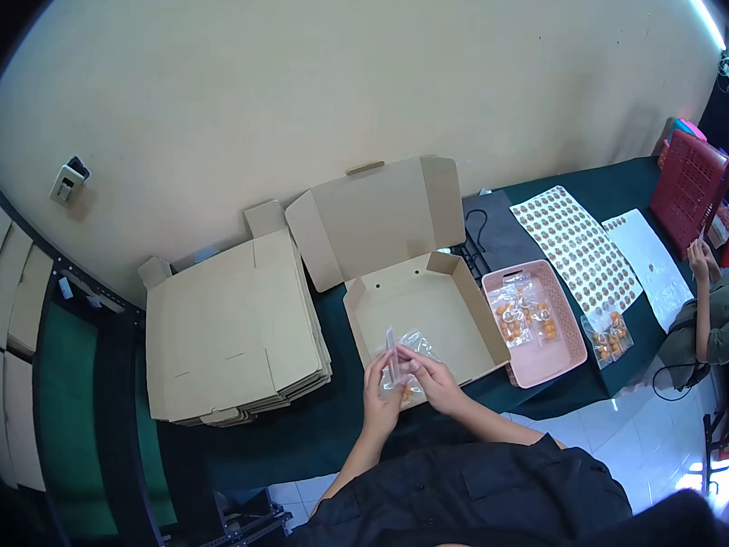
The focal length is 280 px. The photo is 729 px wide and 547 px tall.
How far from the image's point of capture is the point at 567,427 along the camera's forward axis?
103.8 centimetres

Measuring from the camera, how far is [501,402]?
635 millimetres

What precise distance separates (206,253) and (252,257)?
202mm

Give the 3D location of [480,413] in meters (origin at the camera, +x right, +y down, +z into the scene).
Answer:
(0.175, 0.216, 0.364)

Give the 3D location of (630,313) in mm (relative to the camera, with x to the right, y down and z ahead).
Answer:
(850, 127, 584)

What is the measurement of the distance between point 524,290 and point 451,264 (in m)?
0.233

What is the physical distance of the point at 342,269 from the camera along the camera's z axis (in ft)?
2.660

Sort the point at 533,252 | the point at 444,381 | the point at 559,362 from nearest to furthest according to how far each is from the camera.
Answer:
the point at 444,381 < the point at 559,362 < the point at 533,252

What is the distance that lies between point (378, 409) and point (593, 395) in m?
0.669

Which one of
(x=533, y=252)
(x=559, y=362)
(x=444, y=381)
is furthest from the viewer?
(x=533, y=252)

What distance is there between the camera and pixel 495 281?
2.340ft

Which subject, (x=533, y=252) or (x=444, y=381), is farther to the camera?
(x=533, y=252)

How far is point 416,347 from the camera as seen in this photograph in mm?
687

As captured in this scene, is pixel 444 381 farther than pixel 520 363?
No

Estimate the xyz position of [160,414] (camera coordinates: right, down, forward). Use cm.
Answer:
(-47.5, 31.5, 44.9)

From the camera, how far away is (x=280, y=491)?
1.130 metres

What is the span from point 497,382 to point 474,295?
23.9 cm

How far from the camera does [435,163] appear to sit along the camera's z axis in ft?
2.283

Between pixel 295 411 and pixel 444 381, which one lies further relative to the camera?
pixel 295 411

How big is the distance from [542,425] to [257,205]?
1.638 meters

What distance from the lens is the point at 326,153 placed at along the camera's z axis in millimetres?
684

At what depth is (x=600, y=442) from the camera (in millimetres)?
918

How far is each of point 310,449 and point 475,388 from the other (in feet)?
1.514
